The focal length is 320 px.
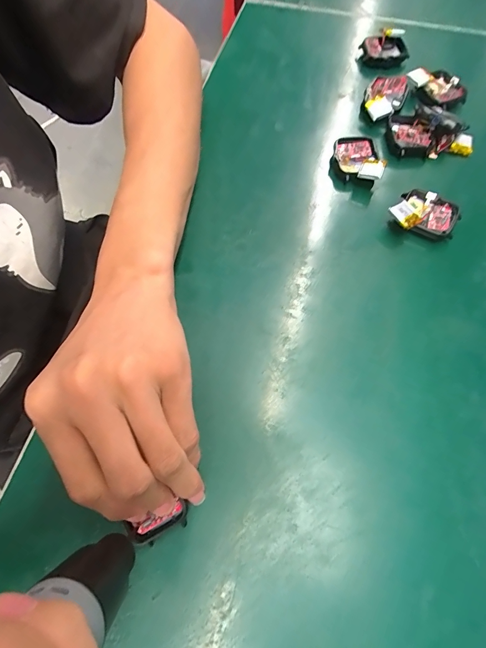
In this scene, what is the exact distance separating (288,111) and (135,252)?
225 mm

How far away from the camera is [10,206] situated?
0.239 metres

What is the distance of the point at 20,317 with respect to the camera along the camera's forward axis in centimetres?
26.7

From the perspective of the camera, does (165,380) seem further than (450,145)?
No

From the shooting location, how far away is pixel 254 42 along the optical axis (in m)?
0.363

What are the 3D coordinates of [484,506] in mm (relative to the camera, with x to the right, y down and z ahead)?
(145, 109, 194)

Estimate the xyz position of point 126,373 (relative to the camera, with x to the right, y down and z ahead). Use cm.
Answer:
(-5.4, 2.3, 15.1)

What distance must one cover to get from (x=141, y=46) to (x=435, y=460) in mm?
375

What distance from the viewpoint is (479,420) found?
0.212 meters

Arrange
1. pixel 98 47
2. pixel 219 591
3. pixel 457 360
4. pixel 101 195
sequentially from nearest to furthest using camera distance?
pixel 219 591 → pixel 457 360 → pixel 98 47 → pixel 101 195

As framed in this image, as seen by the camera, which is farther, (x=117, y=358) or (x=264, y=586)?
(x=264, y=586)

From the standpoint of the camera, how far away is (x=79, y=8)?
0.227 m

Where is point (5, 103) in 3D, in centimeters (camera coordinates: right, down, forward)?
(-16.1, -14.9, 21.9)

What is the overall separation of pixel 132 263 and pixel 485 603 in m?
0.278

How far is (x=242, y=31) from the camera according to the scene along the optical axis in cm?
37.6

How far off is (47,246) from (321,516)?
288mm

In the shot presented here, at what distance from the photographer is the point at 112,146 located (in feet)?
3.868

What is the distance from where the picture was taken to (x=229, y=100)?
329 mm

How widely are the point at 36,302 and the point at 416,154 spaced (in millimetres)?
358

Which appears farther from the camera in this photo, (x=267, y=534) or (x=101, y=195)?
(x=101, y=195)

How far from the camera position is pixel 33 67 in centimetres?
25.1

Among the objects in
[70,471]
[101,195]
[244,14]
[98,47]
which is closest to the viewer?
[70,471]

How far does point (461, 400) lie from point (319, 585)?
14.6cm
